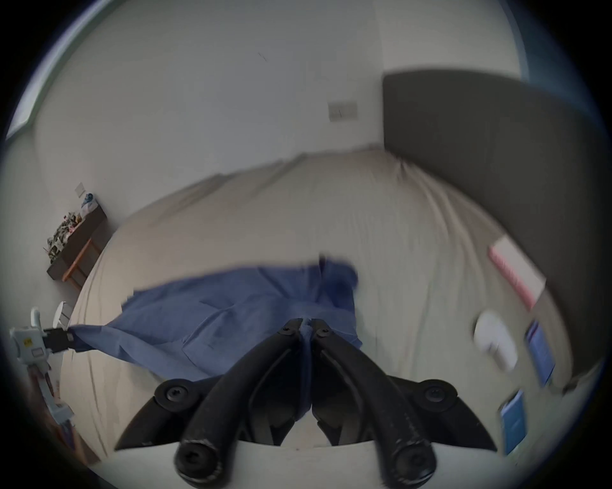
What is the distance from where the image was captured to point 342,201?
0.506 m

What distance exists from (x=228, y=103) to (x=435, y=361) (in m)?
1.240

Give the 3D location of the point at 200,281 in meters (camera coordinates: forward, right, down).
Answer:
(0.353, -0.233, 0.082)

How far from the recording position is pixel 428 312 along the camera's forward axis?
0.251m

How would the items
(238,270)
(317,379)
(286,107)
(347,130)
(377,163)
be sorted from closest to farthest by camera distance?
(317,379)
(238,270)
(377,163)
(286,107)
(347,130)

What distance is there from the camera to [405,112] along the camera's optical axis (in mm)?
659

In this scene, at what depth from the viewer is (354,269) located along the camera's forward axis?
1.102ft

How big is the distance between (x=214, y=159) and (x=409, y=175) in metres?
1.047

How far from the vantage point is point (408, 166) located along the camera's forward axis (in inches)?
24.43

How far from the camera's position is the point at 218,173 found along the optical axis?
3.119ft

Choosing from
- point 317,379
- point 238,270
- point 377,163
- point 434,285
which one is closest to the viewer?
point 317,379

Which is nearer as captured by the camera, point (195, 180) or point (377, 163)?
point (377, 163)

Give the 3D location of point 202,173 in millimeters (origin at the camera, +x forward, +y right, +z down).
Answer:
(973, -655, -450)

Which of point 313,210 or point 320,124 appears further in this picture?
point 320,124

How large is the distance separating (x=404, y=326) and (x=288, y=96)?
108.8cm

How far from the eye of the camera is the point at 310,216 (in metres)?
0.478

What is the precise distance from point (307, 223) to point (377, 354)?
13.27 inches

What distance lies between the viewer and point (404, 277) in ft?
1.011

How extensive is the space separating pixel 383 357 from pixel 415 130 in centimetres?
93.3

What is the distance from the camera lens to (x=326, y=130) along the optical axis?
93.0 cm

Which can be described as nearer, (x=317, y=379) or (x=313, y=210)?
(x=317, y=379)

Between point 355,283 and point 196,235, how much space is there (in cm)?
48.7

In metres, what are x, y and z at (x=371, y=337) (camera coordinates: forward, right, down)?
(0.246, 0.101, 0.143)
